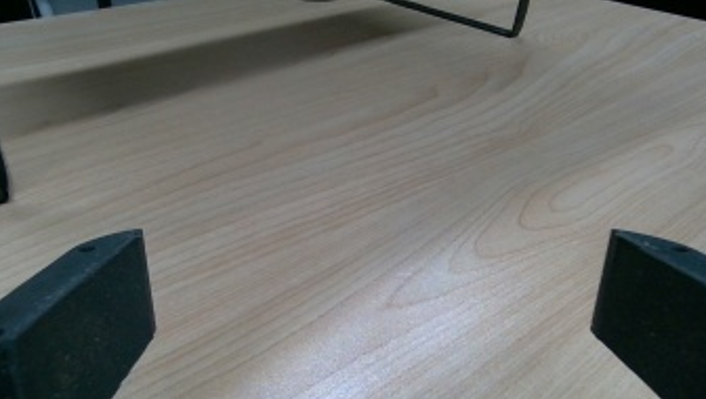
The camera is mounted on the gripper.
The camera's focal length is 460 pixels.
### I want to know how far point (442,118) is from the camera. In centimeters, please. Roughly is fine.
22 cm

### What's the depth of point (246,57) in this frame (centimeters)? Roughly is fine.
28 cm

### Find the distance between point (196,332) and point (442,118). In centimeters, please. Roughly is fine.
15 cm

### distance from camera to point (383,36) (centimeters)? Roughly is fine.
32 cm

### Give me the depth of point (251,9). In centimeters, please. Roughly is fine.
36 cm

